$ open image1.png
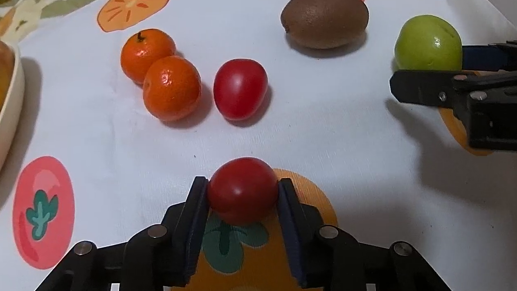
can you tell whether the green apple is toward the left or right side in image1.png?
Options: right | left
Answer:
right
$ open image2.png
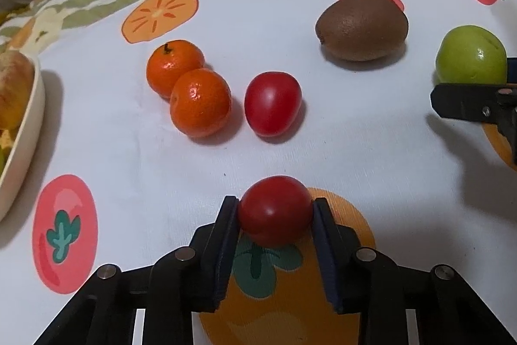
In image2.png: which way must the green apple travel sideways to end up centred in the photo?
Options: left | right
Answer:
left
